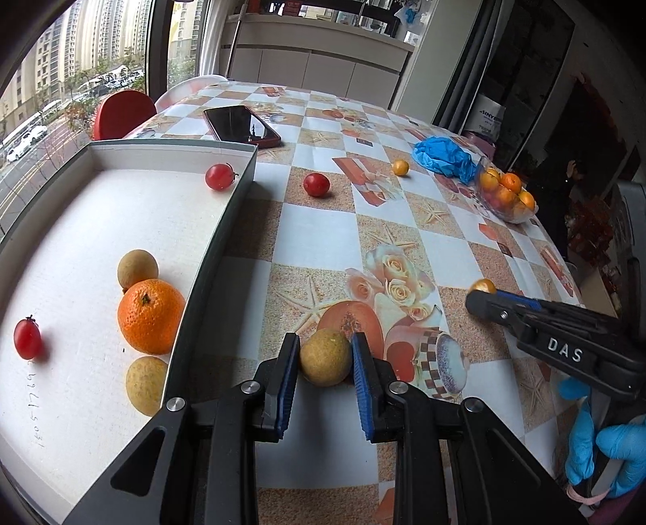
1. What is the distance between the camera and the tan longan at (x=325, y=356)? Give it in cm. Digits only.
10.1
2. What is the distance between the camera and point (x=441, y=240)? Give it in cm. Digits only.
21.9
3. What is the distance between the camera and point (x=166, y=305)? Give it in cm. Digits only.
9.2
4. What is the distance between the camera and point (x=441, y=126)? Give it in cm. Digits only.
127.4
